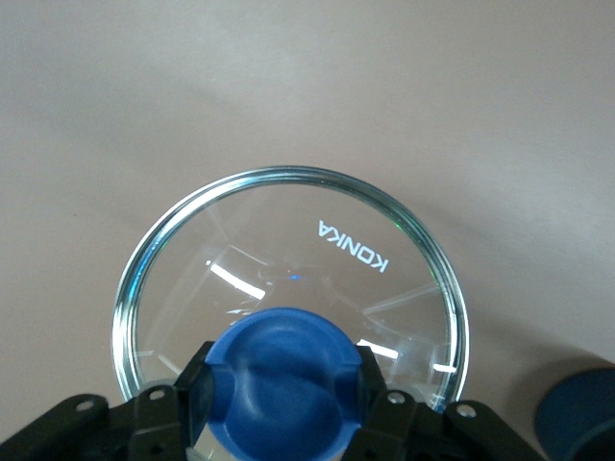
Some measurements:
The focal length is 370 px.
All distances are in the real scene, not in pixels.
The estimated distance from pixel (536,68) to pixel (152,134) is 0.430 m.
From the camera's viewpoint, the farther of pixel (215,199) and pixel (566,271) is pixel (566,271).
Given pixel (53,173) and pixel (536,68), the farther one from the lens is pixel (53,173).
Seen from the camera, pixel (562,230) lies at a depth of 0.423 m.
The range from the camera to pixel (258,22) is 0.396 m.
The range from the camera to pixel (152,134) is 0.441 m.
The real-world distance between pixel (258,22) and pixel (53,173) is approximately 0.316 m.
The actual distance between pixel (215,199) and pixel (562,230) is close to 0.412 m.
